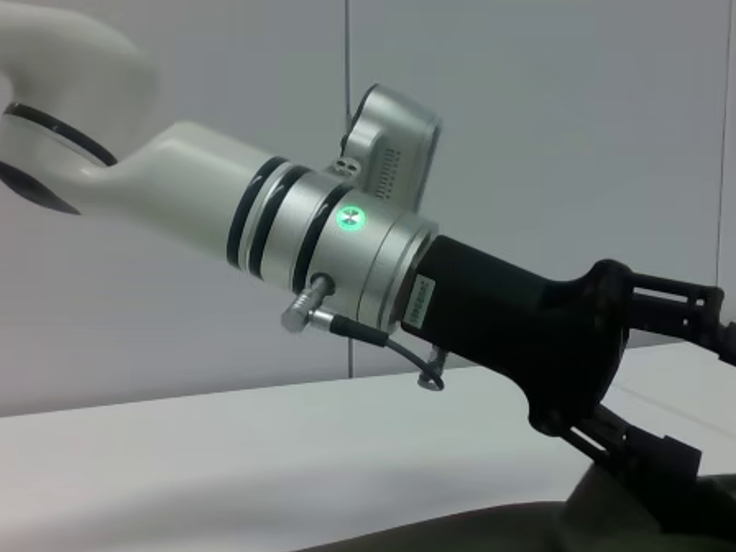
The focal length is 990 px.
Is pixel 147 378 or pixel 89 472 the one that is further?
pixel 147 378

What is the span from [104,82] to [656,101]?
599 mm

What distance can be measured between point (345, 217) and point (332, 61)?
1.209 feet

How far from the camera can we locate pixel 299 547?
554mm

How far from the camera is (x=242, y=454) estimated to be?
27.43 inches

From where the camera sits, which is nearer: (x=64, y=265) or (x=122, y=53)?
(x=122, y=53)

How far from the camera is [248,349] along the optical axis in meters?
0.859

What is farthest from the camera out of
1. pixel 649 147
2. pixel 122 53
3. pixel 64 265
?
pixel 649 147

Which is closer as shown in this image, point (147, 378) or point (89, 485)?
point (89, 485)

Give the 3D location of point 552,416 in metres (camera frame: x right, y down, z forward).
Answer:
(0.090, 0.068, 0.484)

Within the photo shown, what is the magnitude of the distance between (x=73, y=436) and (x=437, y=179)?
14.70 inches

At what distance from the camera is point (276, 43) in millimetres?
814

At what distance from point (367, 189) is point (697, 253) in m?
0.567

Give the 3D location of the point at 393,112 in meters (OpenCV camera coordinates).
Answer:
(0.014, -0.090, 0.543)

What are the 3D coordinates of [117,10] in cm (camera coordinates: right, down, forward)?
(-19.2, -20.4, 76.7)

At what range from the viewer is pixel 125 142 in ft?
1.761

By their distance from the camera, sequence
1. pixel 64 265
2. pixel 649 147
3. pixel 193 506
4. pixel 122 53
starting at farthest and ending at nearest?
pixel 649 147 > pixel 64 265 > pixel 193 506 > pixel 122 53

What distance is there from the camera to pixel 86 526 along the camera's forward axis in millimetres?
587

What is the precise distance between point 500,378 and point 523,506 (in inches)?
12.23

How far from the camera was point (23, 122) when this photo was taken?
1.680 feet

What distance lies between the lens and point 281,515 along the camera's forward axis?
23.60 inches

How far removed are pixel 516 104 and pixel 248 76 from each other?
0.816 feet

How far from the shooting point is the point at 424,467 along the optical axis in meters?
0.666
